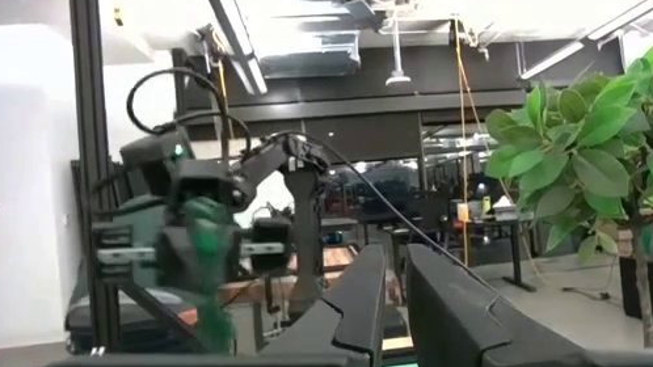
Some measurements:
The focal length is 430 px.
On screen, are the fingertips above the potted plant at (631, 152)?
No.
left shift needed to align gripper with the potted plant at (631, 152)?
no
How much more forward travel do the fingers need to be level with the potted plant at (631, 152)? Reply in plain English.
Along the tool axis, the potted plant at (631, 152) sits beyond the tool tip by 21.2 cm.
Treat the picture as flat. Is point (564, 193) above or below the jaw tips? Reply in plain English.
In the picture, point (564, 193) is above the jaw tips.
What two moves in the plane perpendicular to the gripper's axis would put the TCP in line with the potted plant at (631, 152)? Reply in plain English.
Aligning the claw with the potted plant at (631, 152) in the tool frame takes 19.1 cm to the right and 2.6 cm down.
